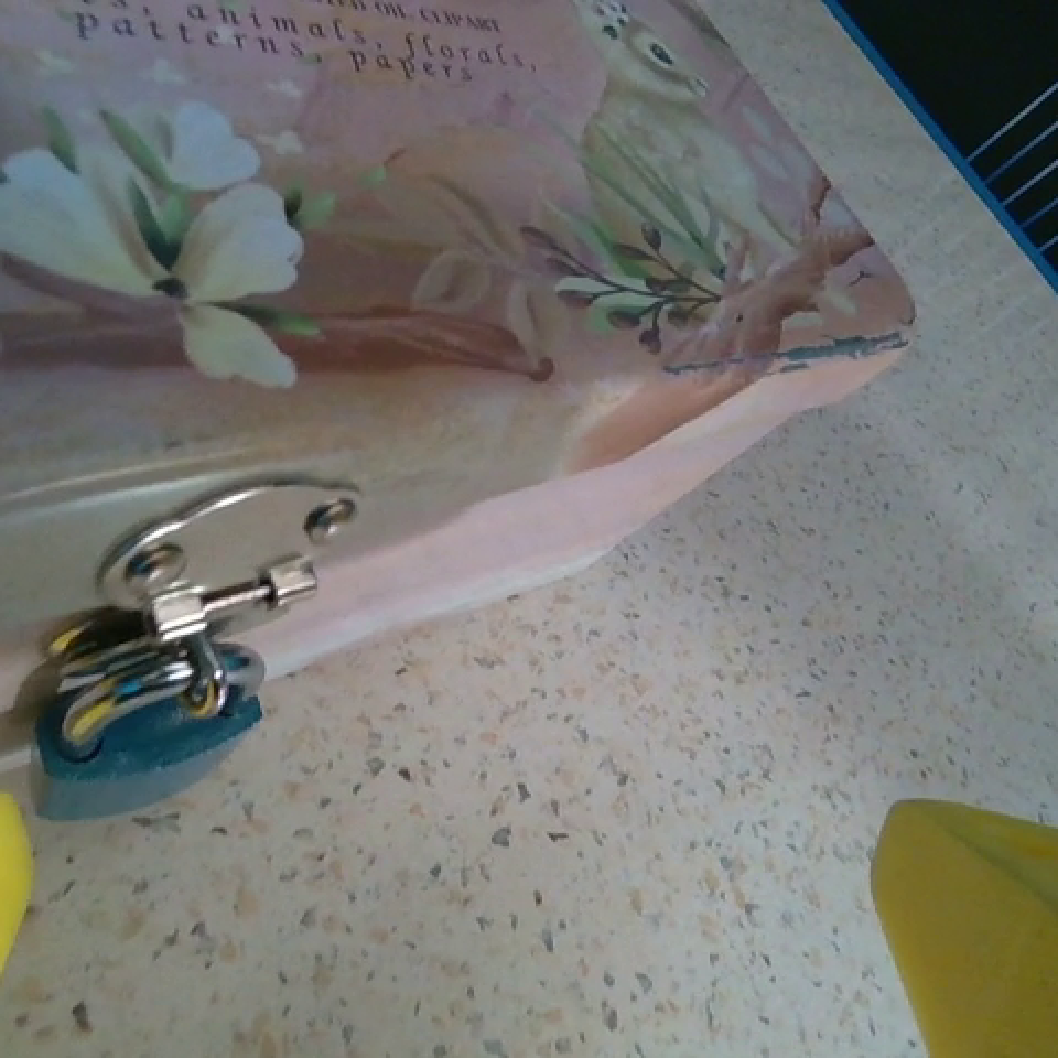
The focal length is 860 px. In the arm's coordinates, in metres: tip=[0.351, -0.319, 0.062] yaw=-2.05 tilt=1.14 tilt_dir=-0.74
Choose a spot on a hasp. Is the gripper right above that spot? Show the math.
Hasp: at (228, 541)
Going straight down, the gripper lands at: (289, 916)
Gap right in the image ≈ -0.033 m
Gap up in the image ≈ 0.014 m
Image right, in the arm's axes = (cos(yaw), sin(yaw)) = (cos(-2.05), sin(-2.05)) = (-0.461, -0.887)
Image up, in the arm's axes = (-sin(yaw), cos(yaw)) = (0.887, -0.461)
Move = gap right · image right + gap up · image up = -0.033 · (-0.461, -0.887) + 0.014 · (0.887, -0.461) = (0.028, 0.023) m
Target = tip + move = (0.351, -0.319) + (0.028, 0.023) = (0.379, -0.296) m
Distance to move = √(0.028² + 0.023²) = 0.036 m
Lined up (within 0.02 m)? 0.036 ≥ 0.02, so no
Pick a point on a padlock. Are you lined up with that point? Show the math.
Padlock: at (150, 746)
Going straight down, the gripper lands at: (289, 916)
Gap right in the image ≈ -0.031 m
Gap up in the image ≈ 0.009 m
Image right, in the arm's axes = (cos(yaw), sin(yaw)) = (cos(-2.05), sin(-2.05)) = (-0.461, -0.887)
Image up, in the arm's axes = (-sin(yaw), cos(yaw)) = (0.887, -0.461)
Move = gap right · image right + gap up · image up = -0.031 · (-0.461, -0.887) + 0.009 · (0.887, -0.461) = (0.022, 0.023) m
Target = tip + move = (0.351, -0.319) + (0.022, 0.023) = (0.373, -0.296) m
Distance to move = √(0.022² + 0.023²) = 0.032 m
Lined up (within 0.02 m)? 0.032 ≥ 0.02, so no
